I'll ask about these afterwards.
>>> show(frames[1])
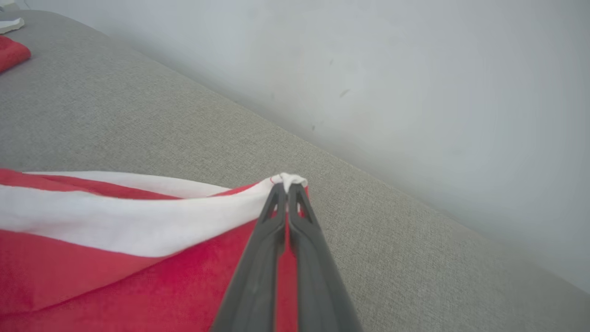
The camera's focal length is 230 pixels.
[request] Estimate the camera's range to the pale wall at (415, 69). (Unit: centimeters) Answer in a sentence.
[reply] I'd say 27.1 centimetres.
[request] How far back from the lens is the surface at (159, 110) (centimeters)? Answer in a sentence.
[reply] It's about 25.5 centimetres away.
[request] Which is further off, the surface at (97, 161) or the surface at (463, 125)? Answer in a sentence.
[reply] The surface at (463, 125) lies farther out.
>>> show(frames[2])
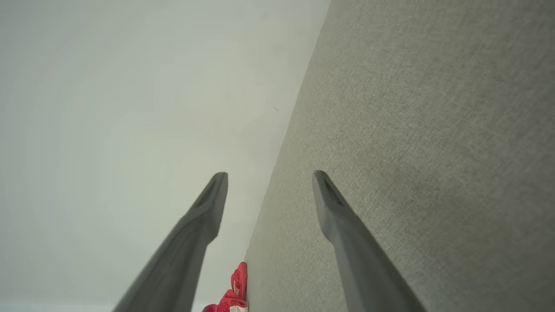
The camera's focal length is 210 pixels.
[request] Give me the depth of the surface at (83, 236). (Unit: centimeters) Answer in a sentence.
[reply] The surface at (83, 236) sits about 73.9 centimetres away.
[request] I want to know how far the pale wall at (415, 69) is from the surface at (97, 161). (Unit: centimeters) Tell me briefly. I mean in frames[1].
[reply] Around 35.7 centimetres, point to point.
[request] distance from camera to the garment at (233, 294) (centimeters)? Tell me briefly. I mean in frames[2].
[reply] About 52.1 centimetres.
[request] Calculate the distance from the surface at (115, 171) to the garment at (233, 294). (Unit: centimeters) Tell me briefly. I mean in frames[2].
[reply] Approximately 49.5 centimetres.
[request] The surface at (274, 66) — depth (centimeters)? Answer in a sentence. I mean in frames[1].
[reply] I'd estimate 36.4 centimetres.
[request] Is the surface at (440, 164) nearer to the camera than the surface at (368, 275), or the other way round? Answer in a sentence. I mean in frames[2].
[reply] The surface at (368, 275) sits closer.
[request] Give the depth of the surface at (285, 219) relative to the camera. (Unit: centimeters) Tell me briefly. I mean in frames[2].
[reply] Estimated at 32.0 centimetres.
